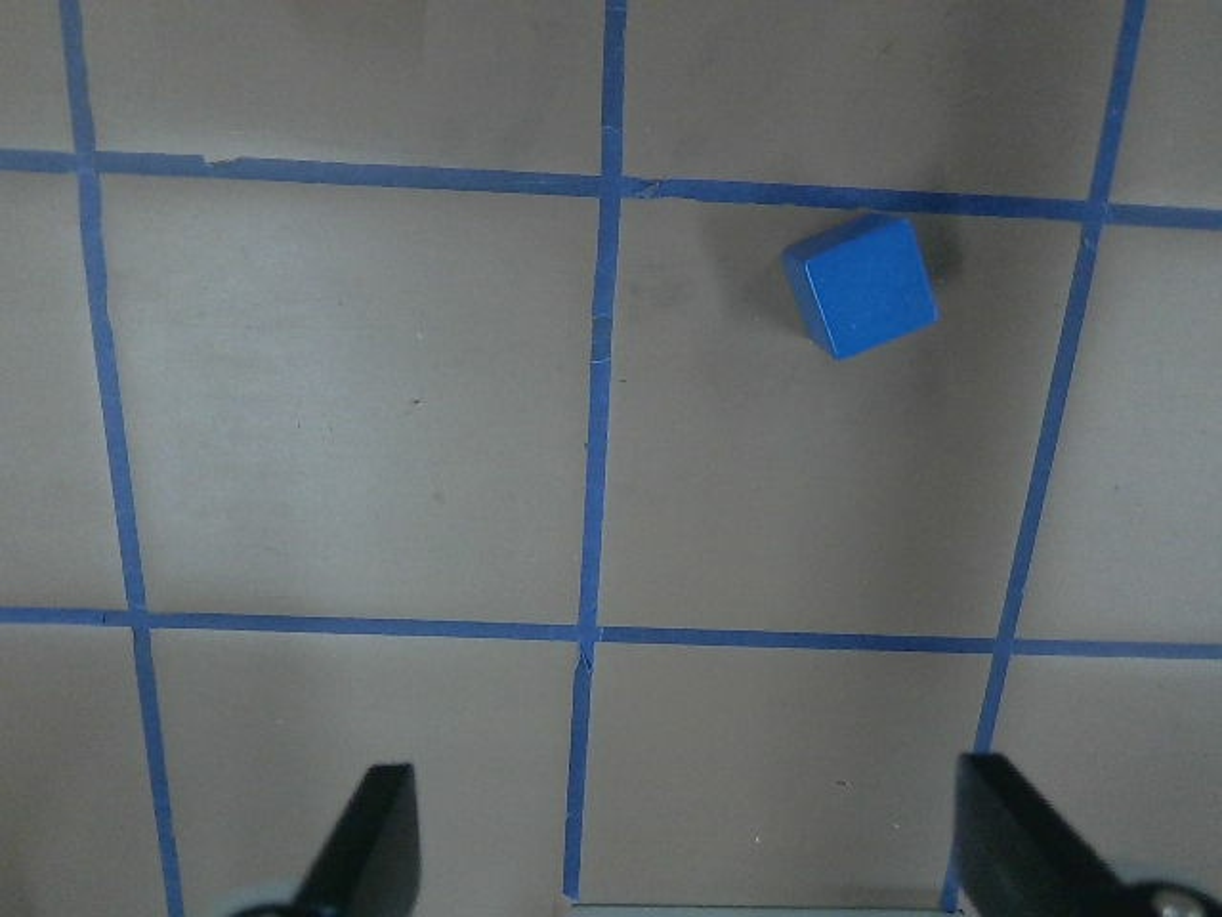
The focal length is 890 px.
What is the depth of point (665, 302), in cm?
43.9
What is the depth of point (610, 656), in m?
0.50
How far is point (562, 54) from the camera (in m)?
0.40
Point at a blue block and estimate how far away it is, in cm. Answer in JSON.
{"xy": [860, 277], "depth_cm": 38.7}
